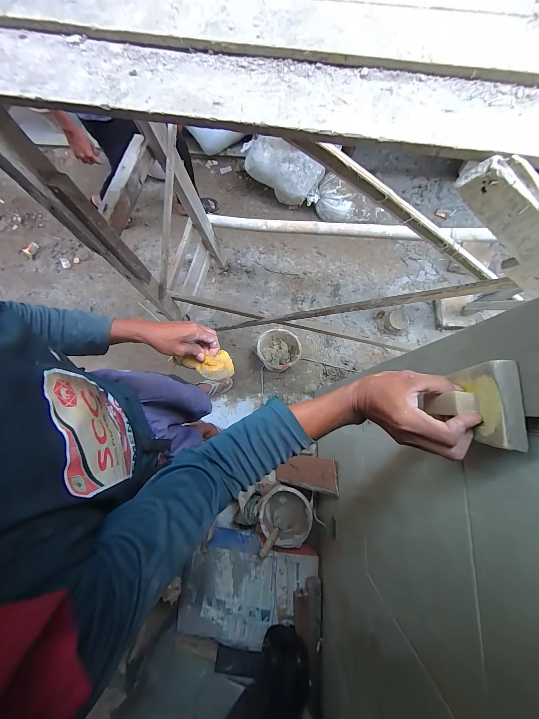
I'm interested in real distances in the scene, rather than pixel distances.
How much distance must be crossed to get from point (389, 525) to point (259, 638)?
693 mm

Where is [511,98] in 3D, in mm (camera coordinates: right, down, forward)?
(301, -327, 313)

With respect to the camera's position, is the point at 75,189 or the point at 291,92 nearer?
the point at 291,92

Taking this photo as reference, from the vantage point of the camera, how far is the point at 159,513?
28.8 centimetres

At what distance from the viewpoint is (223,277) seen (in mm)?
1650

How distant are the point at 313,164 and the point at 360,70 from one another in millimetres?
1367

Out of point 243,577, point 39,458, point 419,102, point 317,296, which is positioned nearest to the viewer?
point 39,458

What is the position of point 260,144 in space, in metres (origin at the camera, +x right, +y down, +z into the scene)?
(-0.050, -1.244, 1.451)

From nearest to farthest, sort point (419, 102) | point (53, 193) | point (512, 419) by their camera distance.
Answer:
point (512, 419)
point (419, 102)
point (53, 193)

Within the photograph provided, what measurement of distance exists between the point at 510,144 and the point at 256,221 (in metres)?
1.055

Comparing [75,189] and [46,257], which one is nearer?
[75,189]

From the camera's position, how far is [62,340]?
423mm

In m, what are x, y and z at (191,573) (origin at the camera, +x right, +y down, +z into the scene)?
(-0.325, 0.880, 1.143)

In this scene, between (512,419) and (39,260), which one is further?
(39,260)

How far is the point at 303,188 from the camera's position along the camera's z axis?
1.545m

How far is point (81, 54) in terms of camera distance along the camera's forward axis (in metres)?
0.361

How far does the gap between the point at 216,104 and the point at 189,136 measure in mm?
1721

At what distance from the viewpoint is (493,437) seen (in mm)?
271

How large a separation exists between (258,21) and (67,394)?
539 mm

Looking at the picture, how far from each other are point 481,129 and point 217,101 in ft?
1.114

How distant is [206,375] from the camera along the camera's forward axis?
1.696 feet

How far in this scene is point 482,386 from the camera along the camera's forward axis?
28.9 centimetres

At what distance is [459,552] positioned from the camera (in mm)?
1062
